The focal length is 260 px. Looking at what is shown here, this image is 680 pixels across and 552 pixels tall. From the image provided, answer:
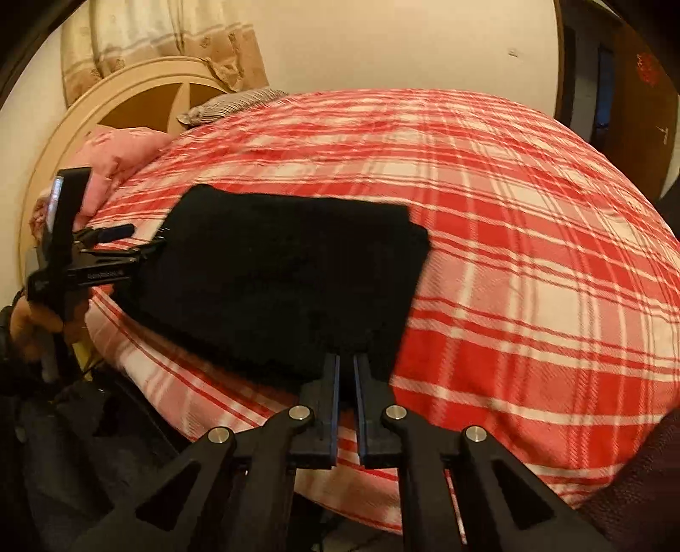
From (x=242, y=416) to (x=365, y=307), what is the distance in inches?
4.33

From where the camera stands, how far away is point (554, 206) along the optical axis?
229mm

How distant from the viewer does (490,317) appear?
0.527ft

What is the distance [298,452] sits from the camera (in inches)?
2.56

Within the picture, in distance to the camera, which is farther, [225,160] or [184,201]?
[225,160]

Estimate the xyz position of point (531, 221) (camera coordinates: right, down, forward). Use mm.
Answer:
(196, -74, 212)

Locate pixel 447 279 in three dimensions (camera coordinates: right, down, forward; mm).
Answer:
(78, -10, 184)

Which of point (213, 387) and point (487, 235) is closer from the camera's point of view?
point (213, 387)

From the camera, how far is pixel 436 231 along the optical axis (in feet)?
0.700

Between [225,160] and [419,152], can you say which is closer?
[419,152]

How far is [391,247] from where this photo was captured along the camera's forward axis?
0.646ft

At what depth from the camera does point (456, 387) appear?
0.458ft

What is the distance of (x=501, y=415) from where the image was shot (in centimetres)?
12.2

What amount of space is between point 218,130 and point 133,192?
444 mm

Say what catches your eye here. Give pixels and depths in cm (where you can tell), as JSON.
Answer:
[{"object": "plaid cover", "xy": [531, 254], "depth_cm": 18.5}, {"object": "pants", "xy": [289, 271]}]

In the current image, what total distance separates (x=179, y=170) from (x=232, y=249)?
494 mm

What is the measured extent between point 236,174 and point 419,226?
32.3cm

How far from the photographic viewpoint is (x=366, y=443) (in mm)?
70
